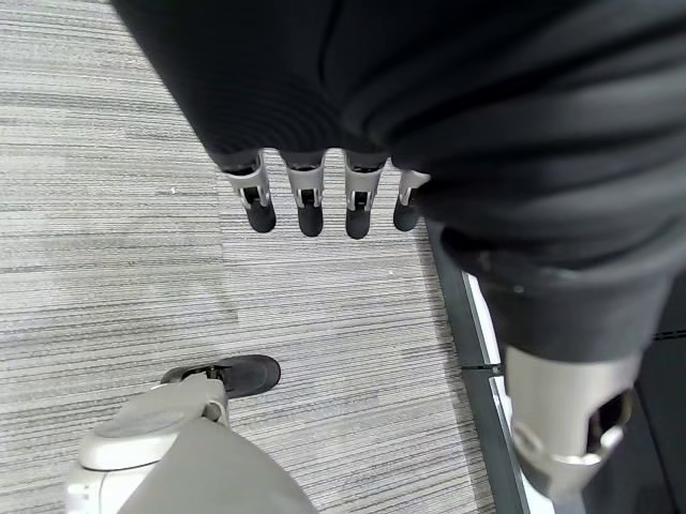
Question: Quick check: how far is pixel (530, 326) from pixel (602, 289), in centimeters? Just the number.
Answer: 1.4

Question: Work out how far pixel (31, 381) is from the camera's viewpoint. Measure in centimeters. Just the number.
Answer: 49.7

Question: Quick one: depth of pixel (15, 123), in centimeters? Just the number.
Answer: 58.6

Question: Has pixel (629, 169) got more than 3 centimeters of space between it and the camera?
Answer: Yes

